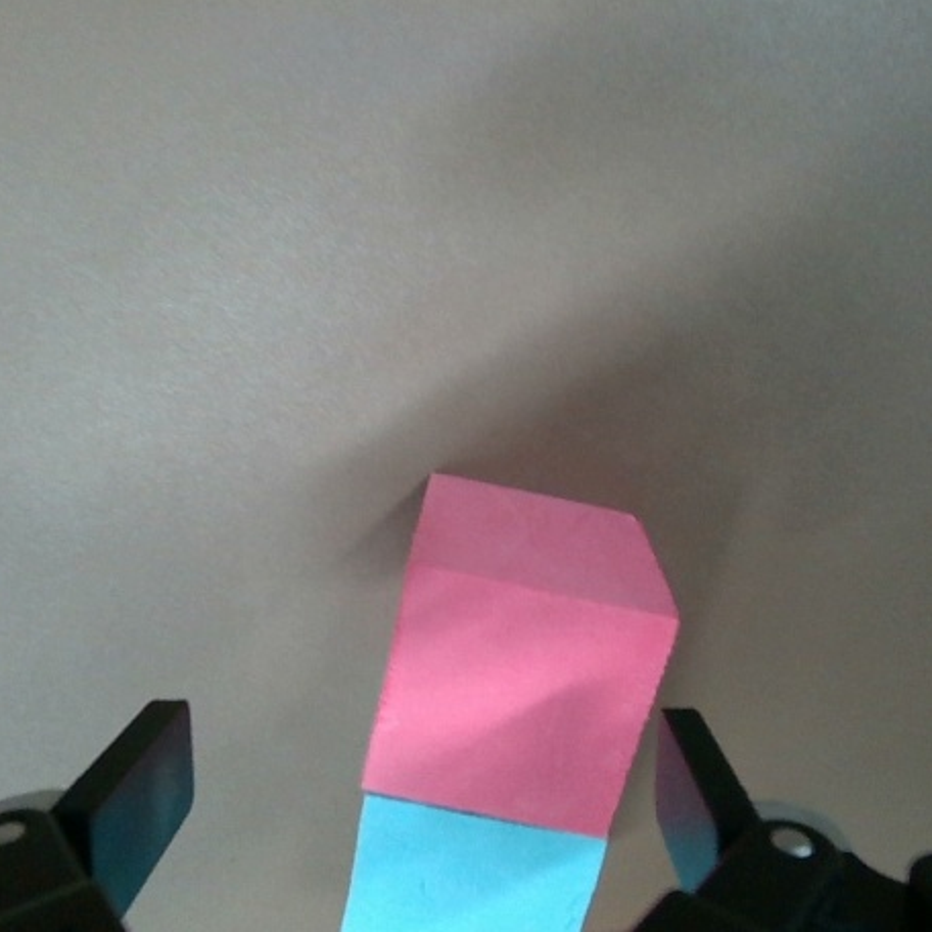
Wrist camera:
**I want to know the distance between the gripper fingertips and the pink cube at (522, 659). In millimeters, please.**
~28 mm

